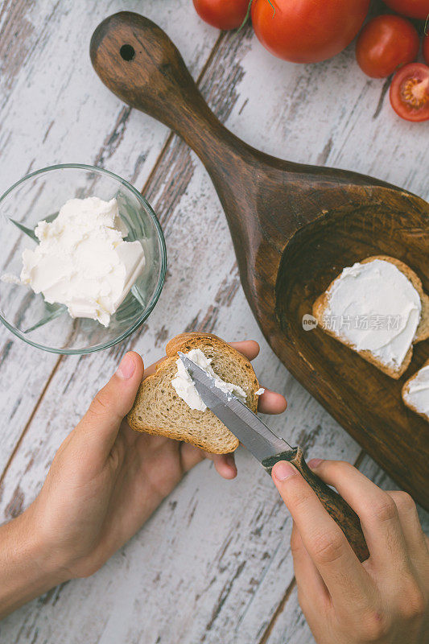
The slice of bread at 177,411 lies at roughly forty centimetres from the camera.
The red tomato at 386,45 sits forty-three centimetres from the camera.
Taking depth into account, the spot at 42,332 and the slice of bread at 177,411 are eleven centimetres apart.
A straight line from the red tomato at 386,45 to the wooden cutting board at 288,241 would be fifteen centimetres long.
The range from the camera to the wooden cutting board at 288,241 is forty-two centimetres.
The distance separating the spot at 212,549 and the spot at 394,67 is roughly thirty-five centimetres.
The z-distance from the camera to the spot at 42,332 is forty-four centimetres.
